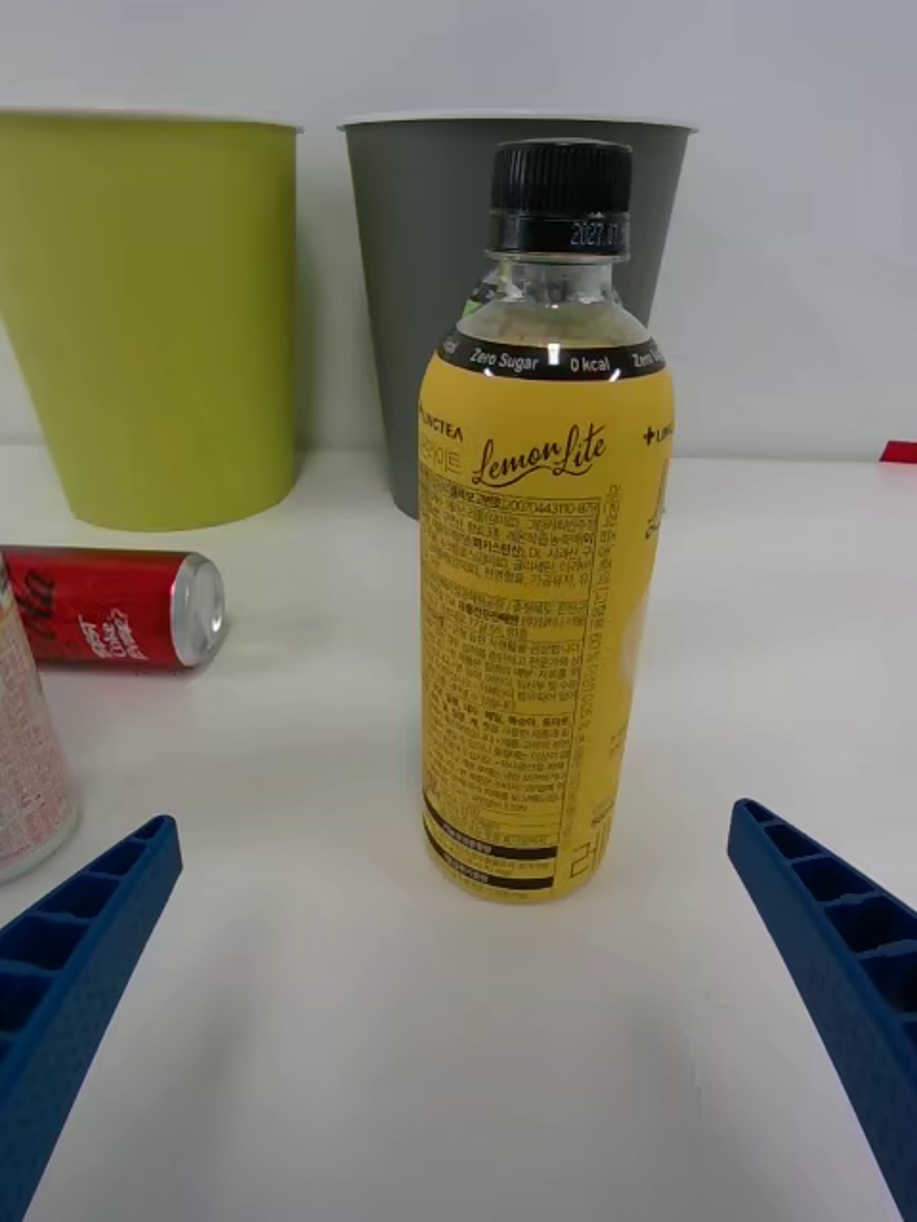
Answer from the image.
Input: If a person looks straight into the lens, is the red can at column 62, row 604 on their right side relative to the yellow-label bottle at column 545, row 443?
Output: yes
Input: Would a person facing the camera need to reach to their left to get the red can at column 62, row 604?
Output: no
